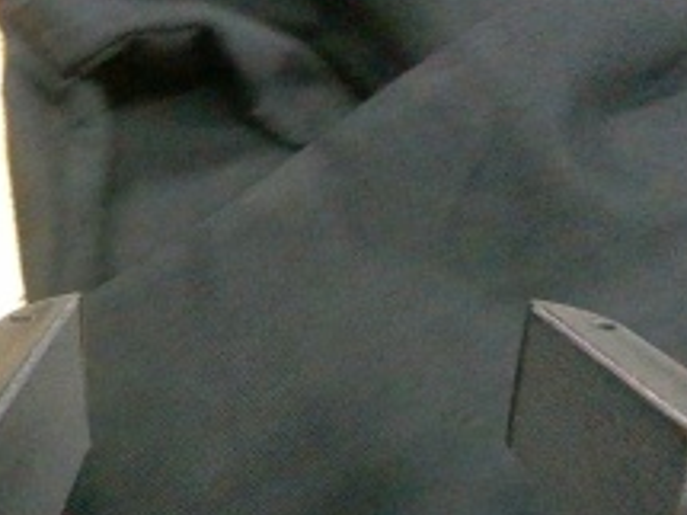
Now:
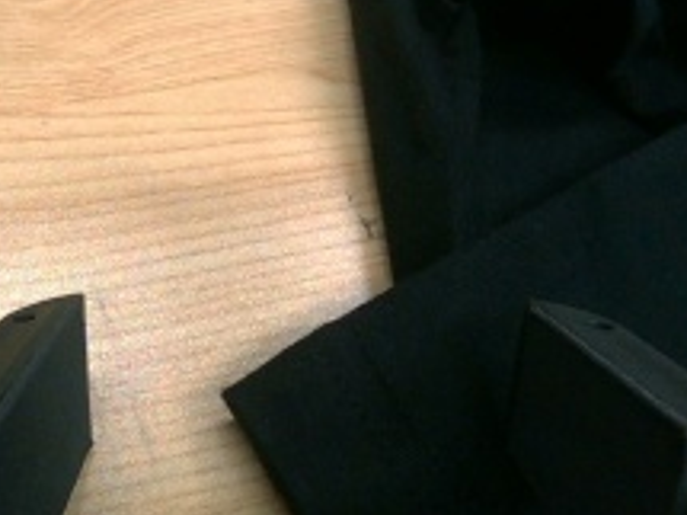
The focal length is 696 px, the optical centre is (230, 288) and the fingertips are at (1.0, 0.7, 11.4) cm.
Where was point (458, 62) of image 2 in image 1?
[81, 132]
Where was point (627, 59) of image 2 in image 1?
[270, 93]
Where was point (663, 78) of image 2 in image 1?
[315, 105]
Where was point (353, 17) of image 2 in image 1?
[5, 101]
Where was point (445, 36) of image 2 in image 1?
[65, 110]
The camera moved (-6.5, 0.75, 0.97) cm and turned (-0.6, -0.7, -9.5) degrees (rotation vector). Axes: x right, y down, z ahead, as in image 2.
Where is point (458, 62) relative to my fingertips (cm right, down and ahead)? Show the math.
In image 1: (81, 132)
Lens distortion: small
Without the rotation = (81, 132) rotated by (0.6, 0.7, 9.5) degrees = (118, 103)
Disparity in x = 118 - 458 = -340 px
Pixels from centre = 118 - 230 = -112 px
Depth = (focal length · move right - pixels from centre · move ahead) / disparity = (696 · (-6.5) - (-112) · 0.97) / (-340) = (-4524 - (-108.64)) / (-340) = -4415.36 / (-340) = 13.0 cm
Right of the camera = (x - centre x) · depth / focal length = (458 - 230) · 13.0 / 696 = 4.3 cm
Down from the camera = (y - centre y) · depth / focal length = (62 - 288) · 13.0 / 696 = -4.2 cm
Offset = (right, down, depth) - fingertips = (4.3, -4.2, 13.0) - (1.0, 0.7, 11.4) = (3.3, -4.9, 1.6) cm
Between the fingers? no
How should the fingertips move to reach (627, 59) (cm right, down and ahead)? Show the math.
In image 1: (270, 93)
Lens distortion: small
Without the rotation = (270, 93) rotated by (0.6, 0.7, 9.5) degrees = (311, 95)
Disparity in x = 311 - 627 = -316 px
Pixels from centre = 311 - 230 = 81 px
Depth = (focal length · move right - pixels from centre · move ahead) / disparity = (696 · (-6.5) - 81 · 0.97) / (-316) = (-4524 - 78.57) / (-316) = -4602.57 / (-316) = 14.6 cm
Right of the camera = (x - centre x) · depth / focal length = (627 - 230) · 14.6 / 696 = 8.3 cm
Down from the camera = (y - centre y) · depth / focal length = (59 - 288) · 14.6 / 696 = -4.8 cm
Offset = (right, down, depth) - fingertips = (8.3, -4.8, 14.6) - (1.0, 0.7, 11.4) = (7.3, -5.5, 3.2) cm
Between the fingers? no
